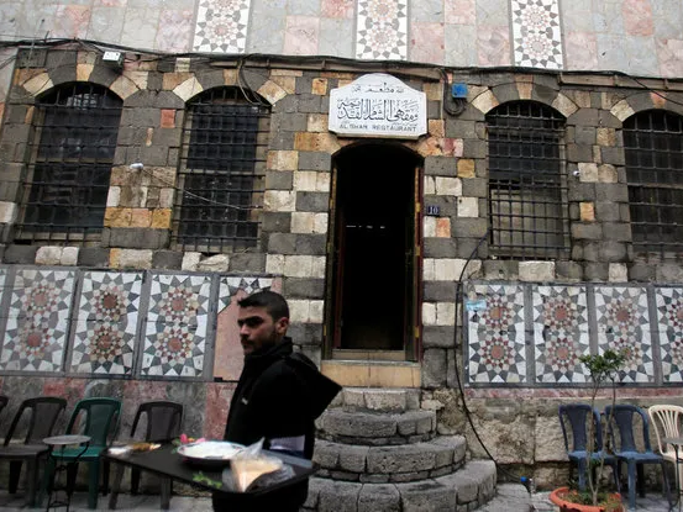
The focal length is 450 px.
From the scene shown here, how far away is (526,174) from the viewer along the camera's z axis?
6.11m

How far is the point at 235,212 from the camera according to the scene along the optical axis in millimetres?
5966

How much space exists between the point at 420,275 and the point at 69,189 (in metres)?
4.69

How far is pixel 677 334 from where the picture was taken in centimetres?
561

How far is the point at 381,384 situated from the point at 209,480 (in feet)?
13.3

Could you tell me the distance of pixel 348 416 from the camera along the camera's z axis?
4906 mm

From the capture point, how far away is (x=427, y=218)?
227 inches

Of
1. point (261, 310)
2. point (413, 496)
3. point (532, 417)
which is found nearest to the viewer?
point (261, 310)

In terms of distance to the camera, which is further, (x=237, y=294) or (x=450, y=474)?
(x=237, y=294)

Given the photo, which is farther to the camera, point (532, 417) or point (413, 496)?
point (532, 417)

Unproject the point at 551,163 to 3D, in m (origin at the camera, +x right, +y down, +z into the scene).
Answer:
(2.88, -1.27, 6.16)

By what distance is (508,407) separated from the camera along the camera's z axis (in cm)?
535

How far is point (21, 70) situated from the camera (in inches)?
241

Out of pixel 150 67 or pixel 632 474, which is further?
pixel 150 67

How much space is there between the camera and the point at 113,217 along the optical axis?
572cm

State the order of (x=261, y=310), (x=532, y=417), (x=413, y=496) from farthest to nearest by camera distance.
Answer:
(x=532, y=417) → (x=413, y=496) → (x=261, y=310)

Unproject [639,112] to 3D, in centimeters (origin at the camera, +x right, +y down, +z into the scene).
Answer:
(413, -199, 619)

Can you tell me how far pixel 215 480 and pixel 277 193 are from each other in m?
4.50

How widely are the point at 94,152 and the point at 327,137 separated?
3.11m

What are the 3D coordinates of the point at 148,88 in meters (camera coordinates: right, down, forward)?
(-2.55, -2.23, 6.04)

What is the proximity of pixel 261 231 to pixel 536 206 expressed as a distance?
3.69 meters

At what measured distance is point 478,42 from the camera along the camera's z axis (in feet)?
20.5

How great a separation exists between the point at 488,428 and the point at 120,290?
4700mm
